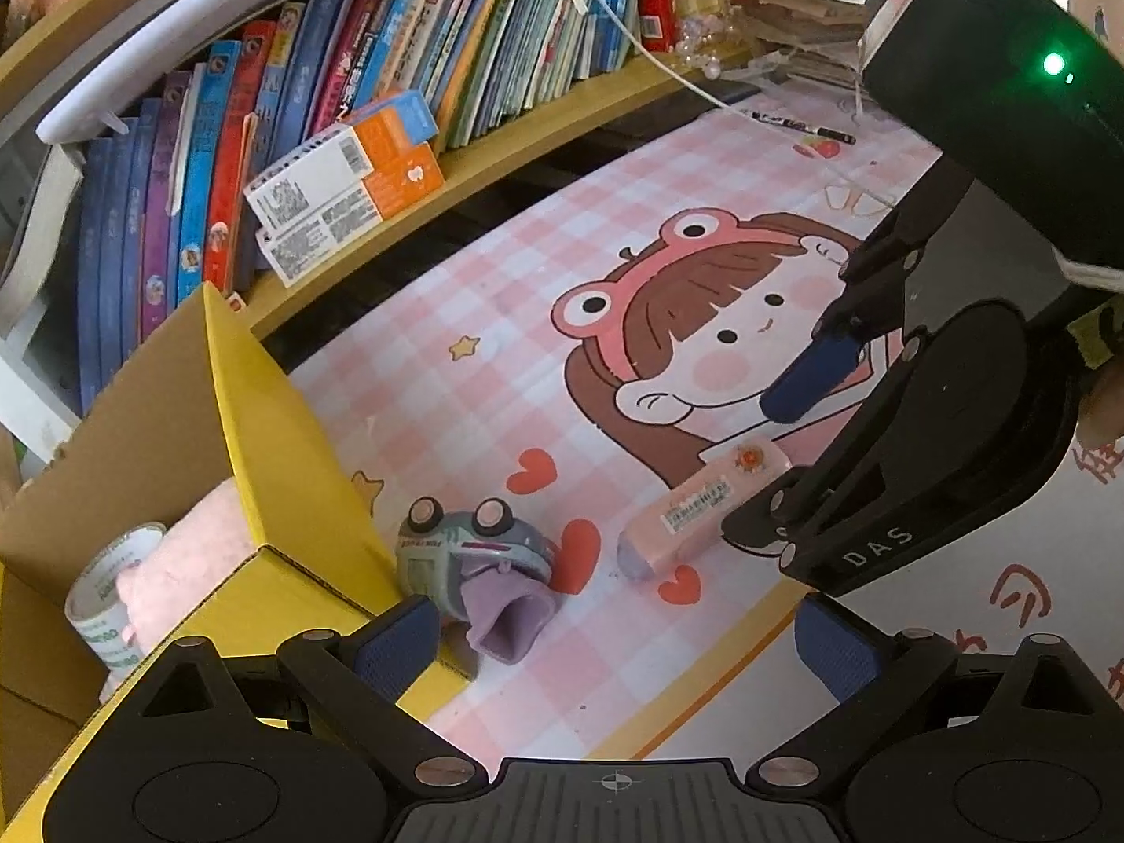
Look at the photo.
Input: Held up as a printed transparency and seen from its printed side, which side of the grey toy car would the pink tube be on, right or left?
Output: right
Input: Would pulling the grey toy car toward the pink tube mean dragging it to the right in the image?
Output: yes
